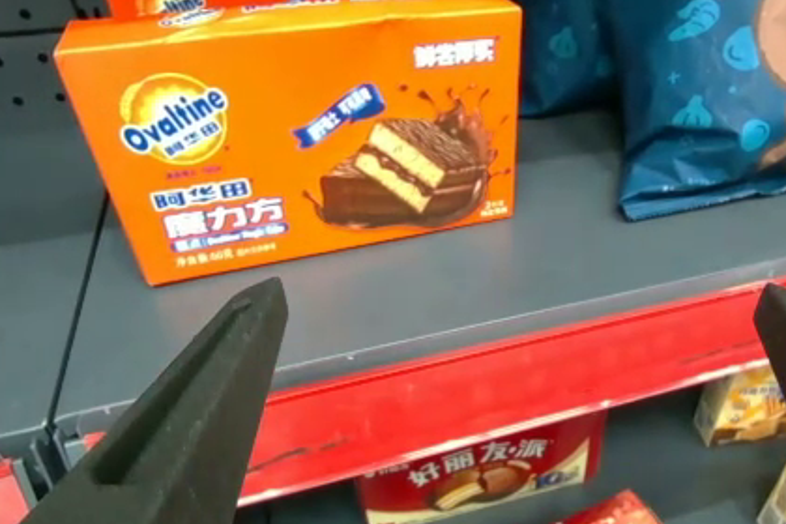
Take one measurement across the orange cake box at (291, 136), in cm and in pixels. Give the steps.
Physical size ≈ 17.7 cm
Edges: (95, 154), (514, 117)
Apparent size = √((514 − 95)² + (154 − 117)²) = 421 px
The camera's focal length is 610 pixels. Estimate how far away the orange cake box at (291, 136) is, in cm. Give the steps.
Distance = focal length × physical size ÷ apparent size = 610 × 17.7 ÷ 421 = 25.6 cm
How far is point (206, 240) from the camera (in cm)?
26.5
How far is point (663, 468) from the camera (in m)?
0.68
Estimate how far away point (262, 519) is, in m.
0.62
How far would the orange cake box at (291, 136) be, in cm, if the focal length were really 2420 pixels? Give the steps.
Distance = focal length × physical size ÷ apparent size = 2420 × 17.7 ÷ 421 = 101.7 cm
